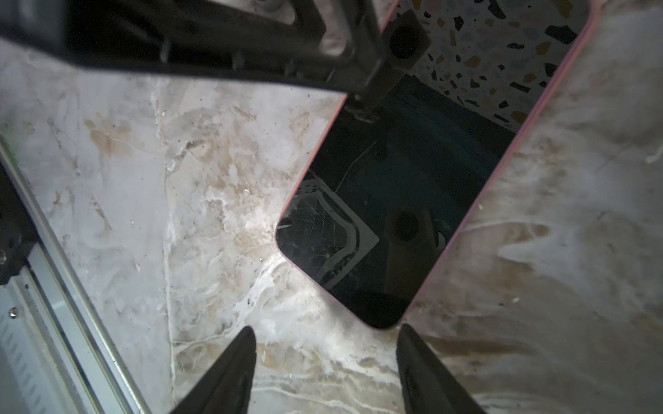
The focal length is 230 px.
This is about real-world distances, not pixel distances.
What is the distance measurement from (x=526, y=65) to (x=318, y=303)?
14.2 cm

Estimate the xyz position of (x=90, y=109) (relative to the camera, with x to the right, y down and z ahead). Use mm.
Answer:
(-197, -75, 193)

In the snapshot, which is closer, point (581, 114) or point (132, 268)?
point (581, 114)

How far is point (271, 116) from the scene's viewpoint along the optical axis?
0.457 ft

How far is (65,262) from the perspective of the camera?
0.204m

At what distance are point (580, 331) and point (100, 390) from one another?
318 millimetres

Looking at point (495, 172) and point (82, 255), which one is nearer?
point (495, 172)

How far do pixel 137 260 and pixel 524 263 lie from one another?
0.241 metres

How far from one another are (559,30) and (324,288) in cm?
15.0

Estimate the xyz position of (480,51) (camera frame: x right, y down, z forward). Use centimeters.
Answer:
(6.7, -6.3, 10.2)

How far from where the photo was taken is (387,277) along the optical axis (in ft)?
0.387

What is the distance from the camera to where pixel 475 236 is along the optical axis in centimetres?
10.6

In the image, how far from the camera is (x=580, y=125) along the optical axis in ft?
0.311

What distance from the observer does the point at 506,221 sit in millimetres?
102

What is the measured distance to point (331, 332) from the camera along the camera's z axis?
127 millimetres

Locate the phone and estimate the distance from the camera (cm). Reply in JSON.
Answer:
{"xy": [394, 215], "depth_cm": 11.6}

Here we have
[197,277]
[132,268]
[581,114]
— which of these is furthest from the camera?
[132,268]

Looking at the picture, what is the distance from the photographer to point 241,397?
0.080 meters
